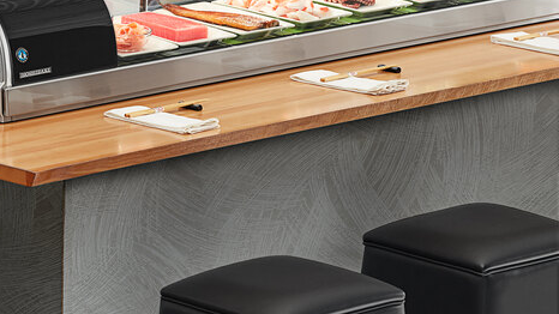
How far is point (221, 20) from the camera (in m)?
5.181
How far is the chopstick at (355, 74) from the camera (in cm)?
506.3
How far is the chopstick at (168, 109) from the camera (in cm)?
456.7
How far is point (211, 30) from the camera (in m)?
5.003
